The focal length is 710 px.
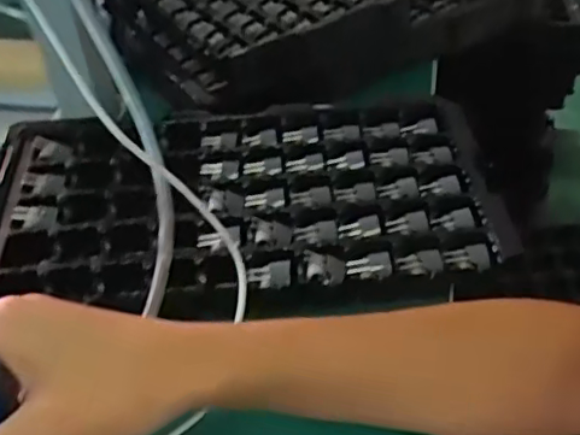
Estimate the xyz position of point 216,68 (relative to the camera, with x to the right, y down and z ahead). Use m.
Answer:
(-0.063, -0.129, 0.625)

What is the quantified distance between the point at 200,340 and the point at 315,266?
0.452 feet

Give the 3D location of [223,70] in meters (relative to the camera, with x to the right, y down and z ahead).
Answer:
(-0.057, -0.127, 0.623)

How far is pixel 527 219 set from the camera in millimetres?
1171

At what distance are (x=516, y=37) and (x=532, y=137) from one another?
303 mm

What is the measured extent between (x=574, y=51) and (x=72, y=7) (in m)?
0.60

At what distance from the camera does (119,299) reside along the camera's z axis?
0.49 meters

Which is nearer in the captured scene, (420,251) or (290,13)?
(420,251)

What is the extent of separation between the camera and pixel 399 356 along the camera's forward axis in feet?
1.15

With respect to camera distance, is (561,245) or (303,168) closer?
(303,168)

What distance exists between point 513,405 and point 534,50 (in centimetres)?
50.3

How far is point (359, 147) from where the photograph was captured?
0.55 metres

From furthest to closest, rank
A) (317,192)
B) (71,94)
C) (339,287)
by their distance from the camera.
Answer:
(71,94) > (317,192) > (339,287)

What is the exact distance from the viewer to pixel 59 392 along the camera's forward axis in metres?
0.29

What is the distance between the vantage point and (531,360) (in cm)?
34.8

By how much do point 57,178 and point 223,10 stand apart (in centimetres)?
24.9

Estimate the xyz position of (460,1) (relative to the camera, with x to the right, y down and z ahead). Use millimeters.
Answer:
(176, -224, 728)

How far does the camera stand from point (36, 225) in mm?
506

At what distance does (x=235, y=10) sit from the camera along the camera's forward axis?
686 millimetres

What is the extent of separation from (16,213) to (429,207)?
0.949 feet

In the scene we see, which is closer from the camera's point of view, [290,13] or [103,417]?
[103,417]

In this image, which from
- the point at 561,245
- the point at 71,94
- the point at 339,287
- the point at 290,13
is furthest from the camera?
the point at 561,245

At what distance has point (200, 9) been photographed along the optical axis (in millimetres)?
690
